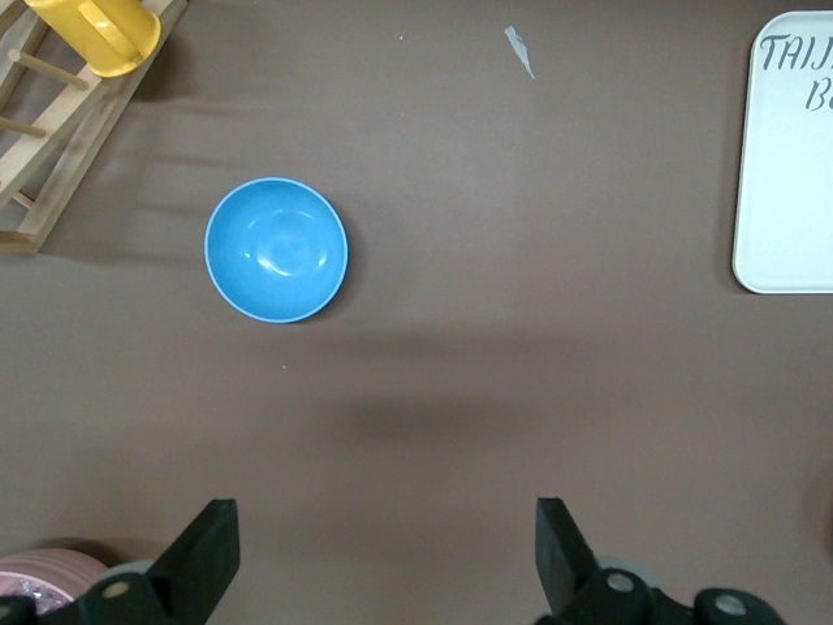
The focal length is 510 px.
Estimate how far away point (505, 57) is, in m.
0.488
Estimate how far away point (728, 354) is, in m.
0.527
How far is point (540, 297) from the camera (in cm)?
52.2
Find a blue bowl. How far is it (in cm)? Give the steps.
Pixel: (276, 240)
Edges: (224, 198), (327, 301)
Apparent size = sqrt((327 - 224)^2 + (301 - 198)^2) = 146 px
Actual size: about 13.5 cm
Depth = focal length * actual size / apparent size = 510 * 13.5 / 146 = 47.2 cm
